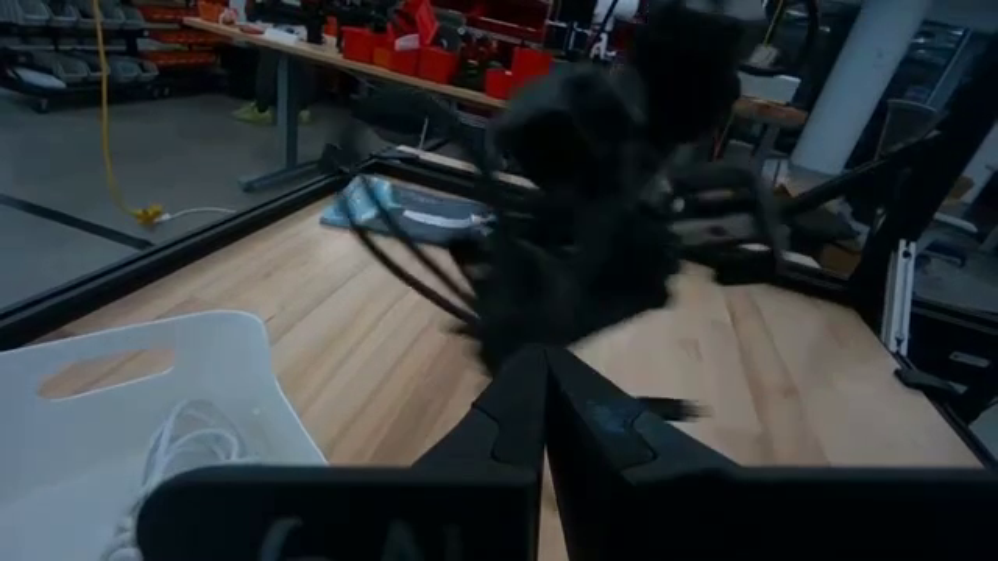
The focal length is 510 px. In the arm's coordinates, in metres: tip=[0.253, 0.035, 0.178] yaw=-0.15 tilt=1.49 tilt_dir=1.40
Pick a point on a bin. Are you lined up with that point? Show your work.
Bin: pixel (94, 374)
Where the gripper would land, going straight down: below the image
Gap right in the image ≈ -0.243 m
Gap up in the image ≈ 0.180 m
Image right, in the arm's axes = (cos(yaw), sin(yaw)) = (cos(-0.15), sin(-0.15)) = (0.989, -0.149)
Image up, in the arm's axes = (-sin(yaw), cos(yaw)) = (0.149, 0.989)
Move = gap right × image right + gap up × image up = -0.243 × (0.989, -0.149) + 0.180 × (0.149, 0.989) = (-0.214, 0.214) m
Target = tip + move = (0.253, 0.035) + (-0.214, 0.214) = (0.039, 0.249) m
Length of the move = √((-0.214)² + 0.214²) = 0.303 m
Lined up (within 0.02 m)? 0.303 ≥ 0.02, so no
